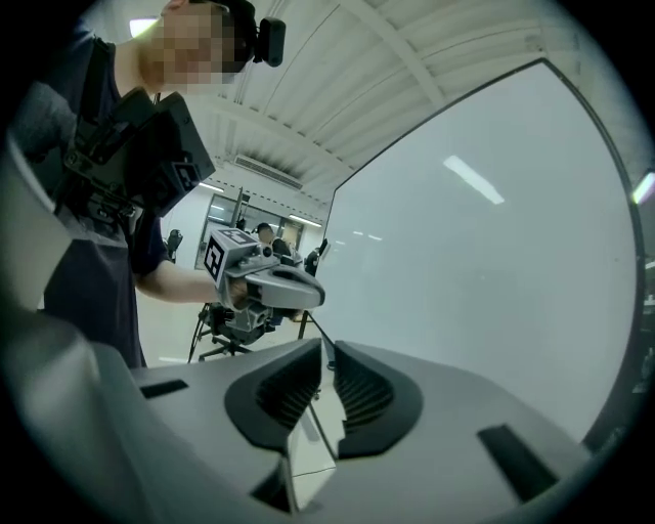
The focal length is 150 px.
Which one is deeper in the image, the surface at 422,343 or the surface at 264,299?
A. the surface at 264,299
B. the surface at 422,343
B.
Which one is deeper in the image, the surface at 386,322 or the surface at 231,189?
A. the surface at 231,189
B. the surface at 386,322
A.
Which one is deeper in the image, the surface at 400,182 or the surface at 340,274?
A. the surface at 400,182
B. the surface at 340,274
B.
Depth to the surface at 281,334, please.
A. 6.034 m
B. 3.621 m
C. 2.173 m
C.
